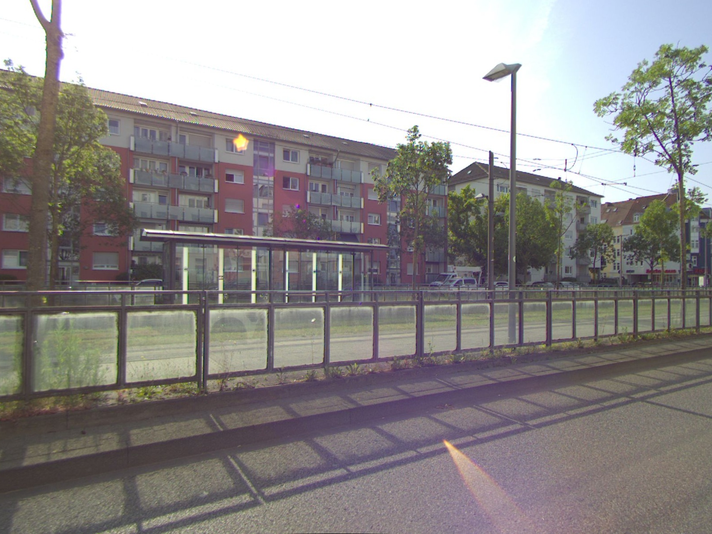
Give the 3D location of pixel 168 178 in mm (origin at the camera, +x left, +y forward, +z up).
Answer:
(16016, 36783, 7278)

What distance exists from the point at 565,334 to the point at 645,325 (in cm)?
277

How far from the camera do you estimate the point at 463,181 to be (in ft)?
208

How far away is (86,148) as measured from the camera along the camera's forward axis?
13.4 m

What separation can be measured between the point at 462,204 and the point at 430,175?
1386 inches

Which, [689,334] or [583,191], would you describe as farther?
[583,191]

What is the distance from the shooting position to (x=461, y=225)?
54407mm

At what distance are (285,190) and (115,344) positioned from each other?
117 ft

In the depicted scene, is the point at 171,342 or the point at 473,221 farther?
the point at 473,221

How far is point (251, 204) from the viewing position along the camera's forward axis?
41134 mm

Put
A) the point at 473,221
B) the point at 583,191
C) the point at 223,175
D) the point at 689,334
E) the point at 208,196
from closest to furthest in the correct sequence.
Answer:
the point at 689,334 < the point at 208,196 < the point at 223,175 < the point at 473,221 < the point at 583,191

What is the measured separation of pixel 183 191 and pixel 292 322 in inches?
1196

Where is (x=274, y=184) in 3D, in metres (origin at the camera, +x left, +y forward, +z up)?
(7.97, 42.38, 7.72)

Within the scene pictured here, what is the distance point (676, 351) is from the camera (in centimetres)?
840

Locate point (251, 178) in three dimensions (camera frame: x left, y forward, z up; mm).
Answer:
(9973, 41389, 8106)

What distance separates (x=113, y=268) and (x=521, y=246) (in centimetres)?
3775

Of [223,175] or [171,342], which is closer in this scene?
[171,342]

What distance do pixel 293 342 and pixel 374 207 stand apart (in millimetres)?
42709

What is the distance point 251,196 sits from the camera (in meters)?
41.1

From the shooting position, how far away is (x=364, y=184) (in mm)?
48300

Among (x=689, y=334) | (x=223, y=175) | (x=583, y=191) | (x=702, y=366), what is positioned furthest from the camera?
(x=583, y=191)

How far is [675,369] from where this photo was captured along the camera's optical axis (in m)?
7.10

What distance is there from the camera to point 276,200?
4246 centimetres
